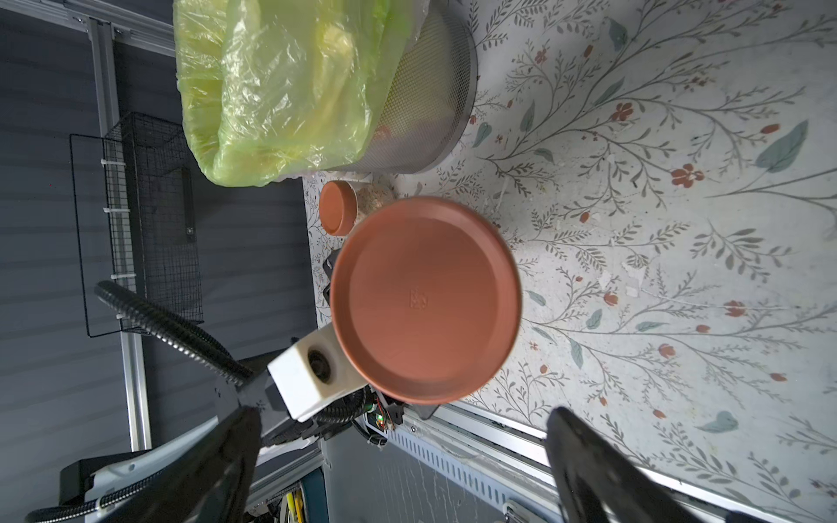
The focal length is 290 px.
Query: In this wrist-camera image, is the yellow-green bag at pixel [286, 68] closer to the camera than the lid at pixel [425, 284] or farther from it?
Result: farther
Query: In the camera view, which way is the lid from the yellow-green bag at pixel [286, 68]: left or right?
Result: right
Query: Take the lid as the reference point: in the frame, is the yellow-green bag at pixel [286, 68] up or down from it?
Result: up
